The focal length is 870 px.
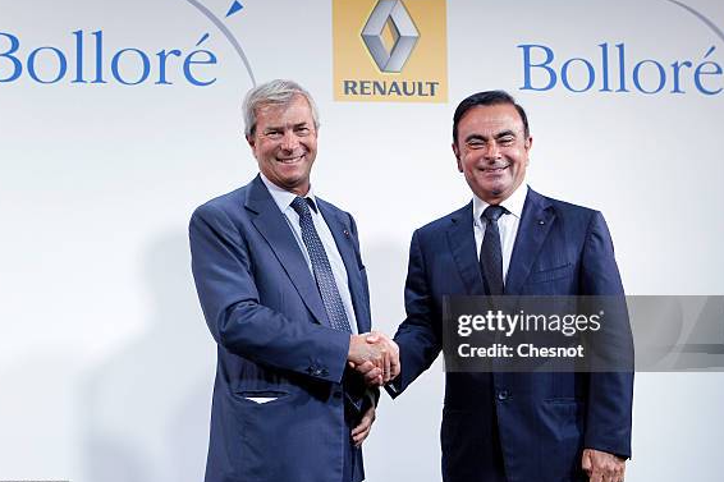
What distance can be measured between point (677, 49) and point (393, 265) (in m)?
1.28

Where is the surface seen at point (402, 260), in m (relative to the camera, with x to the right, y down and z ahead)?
(0.14, 0.07, 2.97)

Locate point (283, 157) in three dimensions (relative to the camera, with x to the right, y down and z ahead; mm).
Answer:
(-214, -226, 2364)

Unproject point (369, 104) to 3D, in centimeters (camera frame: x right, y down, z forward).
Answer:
(2, -47, 298)

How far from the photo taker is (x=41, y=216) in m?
2.84

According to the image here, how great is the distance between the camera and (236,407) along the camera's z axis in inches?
85.2

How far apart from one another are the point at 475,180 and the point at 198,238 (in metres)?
0.81

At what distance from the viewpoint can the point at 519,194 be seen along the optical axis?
250cm

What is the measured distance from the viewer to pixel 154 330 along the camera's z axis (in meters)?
2.85

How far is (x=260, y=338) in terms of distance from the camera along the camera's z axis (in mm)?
2107

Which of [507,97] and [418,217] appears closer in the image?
[507,97]

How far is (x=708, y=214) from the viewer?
3.07 meters

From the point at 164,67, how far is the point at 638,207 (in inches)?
67.2

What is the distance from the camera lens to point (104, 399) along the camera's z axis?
9.31 feet

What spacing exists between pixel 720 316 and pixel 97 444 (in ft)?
7.09

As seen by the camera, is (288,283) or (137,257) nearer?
(288,283)

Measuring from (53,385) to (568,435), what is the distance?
1.64 metres

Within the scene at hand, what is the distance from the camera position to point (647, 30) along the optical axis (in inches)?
121

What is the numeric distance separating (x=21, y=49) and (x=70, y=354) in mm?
1018

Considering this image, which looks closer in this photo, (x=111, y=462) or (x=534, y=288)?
(x=534, y=288)

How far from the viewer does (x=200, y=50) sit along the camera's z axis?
2.93 meters
